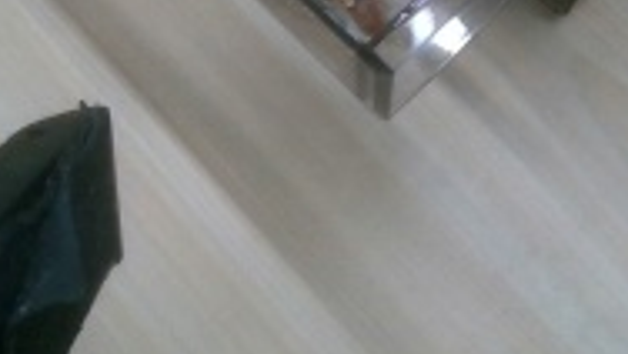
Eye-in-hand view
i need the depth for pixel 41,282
8.0 centimetres
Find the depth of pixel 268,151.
21.4 centimetres
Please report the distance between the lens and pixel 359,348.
20.1 centimetres
